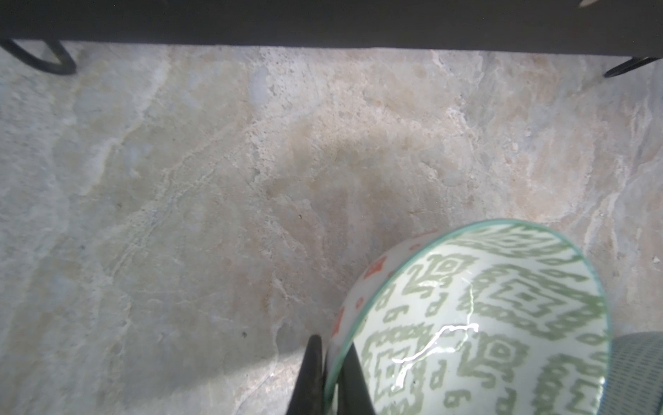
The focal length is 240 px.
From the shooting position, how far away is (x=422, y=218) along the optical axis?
0.480 ft

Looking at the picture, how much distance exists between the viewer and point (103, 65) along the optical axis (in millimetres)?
106

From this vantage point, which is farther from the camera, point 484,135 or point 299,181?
point 484,135

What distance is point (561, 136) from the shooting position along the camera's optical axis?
0.182 metres

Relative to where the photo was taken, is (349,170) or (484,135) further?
(484,135)

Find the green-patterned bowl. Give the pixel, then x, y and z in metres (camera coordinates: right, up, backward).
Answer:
(490, 325), at (0.077, -0.054, -0.116)

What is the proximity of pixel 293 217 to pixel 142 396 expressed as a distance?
10.0 cm

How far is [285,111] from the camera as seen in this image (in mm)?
128

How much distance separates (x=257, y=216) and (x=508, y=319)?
0.129 m

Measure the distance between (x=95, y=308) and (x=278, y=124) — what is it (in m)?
0.113

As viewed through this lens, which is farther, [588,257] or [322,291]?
[588,257]

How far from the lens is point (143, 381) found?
10.4cm

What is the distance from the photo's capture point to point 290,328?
4.82 inches

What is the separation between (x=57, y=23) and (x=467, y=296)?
207mm

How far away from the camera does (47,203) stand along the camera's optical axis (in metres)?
0.099

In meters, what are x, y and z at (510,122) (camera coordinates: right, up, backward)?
(0.126, 0.056, -0.169)

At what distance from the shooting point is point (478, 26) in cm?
11.4

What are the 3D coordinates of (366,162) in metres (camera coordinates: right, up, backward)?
(0.020, 0.024, -0.139)
